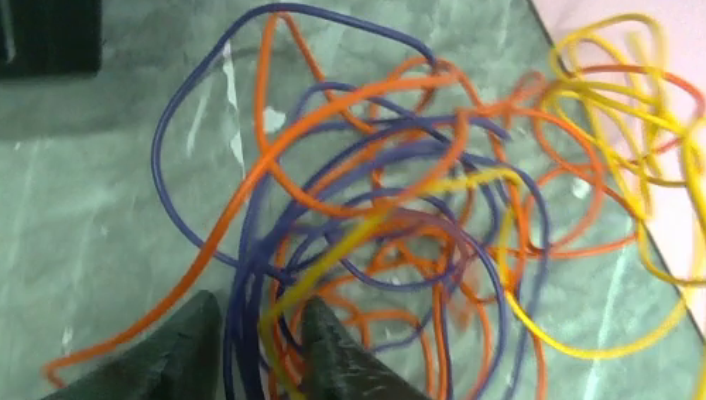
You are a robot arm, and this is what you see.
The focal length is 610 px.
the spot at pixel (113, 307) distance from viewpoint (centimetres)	14.2
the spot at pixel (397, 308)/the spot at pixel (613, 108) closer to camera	spot at pixel (397, 308)
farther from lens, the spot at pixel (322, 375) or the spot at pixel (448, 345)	spot at pixel (448, 345)
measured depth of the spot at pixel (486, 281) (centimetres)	19.4
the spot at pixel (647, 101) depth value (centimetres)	21.5
